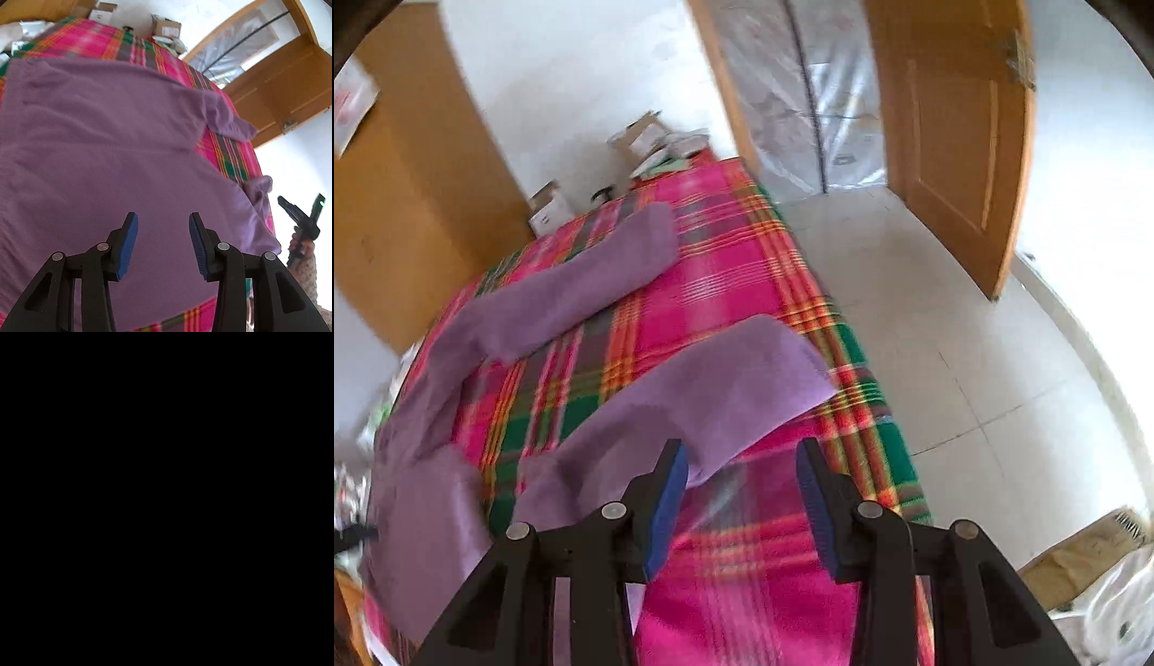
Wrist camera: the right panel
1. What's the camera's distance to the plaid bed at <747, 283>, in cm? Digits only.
27.3
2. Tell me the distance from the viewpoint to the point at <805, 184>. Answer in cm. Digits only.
172.7
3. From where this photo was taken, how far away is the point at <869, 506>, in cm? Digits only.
7.3
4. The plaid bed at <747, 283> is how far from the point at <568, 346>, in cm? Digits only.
17.4
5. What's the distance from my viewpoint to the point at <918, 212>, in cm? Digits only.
143.6
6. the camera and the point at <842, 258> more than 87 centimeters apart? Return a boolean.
true
